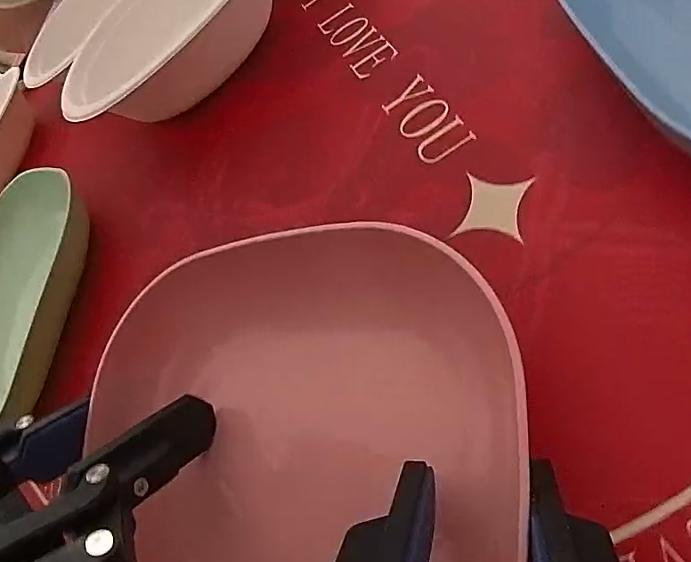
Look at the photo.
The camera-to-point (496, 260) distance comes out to 17.1 cm.
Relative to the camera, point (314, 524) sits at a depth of 14.3 cm.
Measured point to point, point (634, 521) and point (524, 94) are 15.1 cm apart.
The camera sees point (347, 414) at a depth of 14.5 cm.
